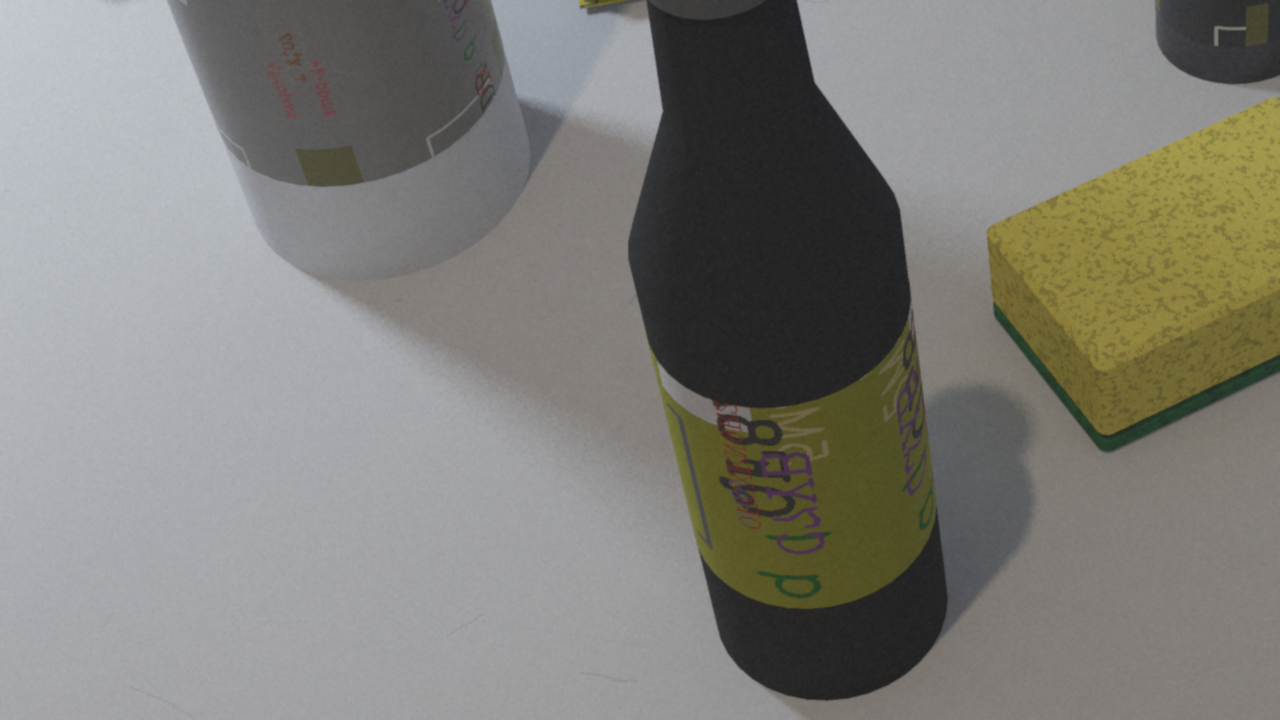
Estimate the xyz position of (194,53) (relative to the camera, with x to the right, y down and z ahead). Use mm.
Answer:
(-125, -86, 719)

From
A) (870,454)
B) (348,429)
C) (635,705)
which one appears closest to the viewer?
(870,454)

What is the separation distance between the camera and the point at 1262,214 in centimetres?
67.4

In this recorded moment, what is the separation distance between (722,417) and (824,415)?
0.073 ft

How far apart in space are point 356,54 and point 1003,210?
0.19 m

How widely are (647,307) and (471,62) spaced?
0.20 metres

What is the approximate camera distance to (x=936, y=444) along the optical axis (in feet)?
2.26

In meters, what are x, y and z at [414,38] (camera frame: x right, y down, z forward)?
(-0.062, -0.088, 0.705)

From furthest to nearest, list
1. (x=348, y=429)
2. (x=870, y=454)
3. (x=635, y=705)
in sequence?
1. (x=348, y=429)
2. (x=635, y=705)
3. (x=870, y=454)

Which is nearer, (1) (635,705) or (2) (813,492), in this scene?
(2) (813,492)

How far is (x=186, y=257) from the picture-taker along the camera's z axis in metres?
0.78

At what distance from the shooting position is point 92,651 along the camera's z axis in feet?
2.26

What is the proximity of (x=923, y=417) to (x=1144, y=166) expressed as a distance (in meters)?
0.14

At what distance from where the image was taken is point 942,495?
67.7 cm

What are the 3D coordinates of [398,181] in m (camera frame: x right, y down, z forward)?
(-0.069, -0.051, 0.735)

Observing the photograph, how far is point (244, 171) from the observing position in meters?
0.75

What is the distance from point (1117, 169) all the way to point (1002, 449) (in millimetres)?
83

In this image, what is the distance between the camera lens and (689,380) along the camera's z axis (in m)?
0.56

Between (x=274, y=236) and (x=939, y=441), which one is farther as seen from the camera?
(x=274, y=236)

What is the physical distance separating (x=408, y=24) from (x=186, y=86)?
15.8cm

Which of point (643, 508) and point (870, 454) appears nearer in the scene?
point (870, 454)

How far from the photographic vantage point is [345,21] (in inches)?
27.13

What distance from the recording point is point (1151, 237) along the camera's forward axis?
676 mm
